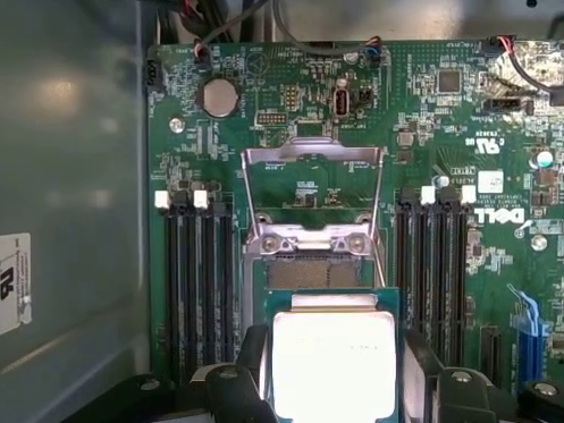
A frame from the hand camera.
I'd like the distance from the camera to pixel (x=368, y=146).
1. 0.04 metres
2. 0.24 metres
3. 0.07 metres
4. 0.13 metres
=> 2. 0.24 metres
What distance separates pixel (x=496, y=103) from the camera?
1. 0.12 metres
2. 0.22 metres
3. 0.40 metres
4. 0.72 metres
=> 2. 0.22 metres
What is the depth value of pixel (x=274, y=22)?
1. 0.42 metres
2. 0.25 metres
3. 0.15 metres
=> 2. 0.25 metres
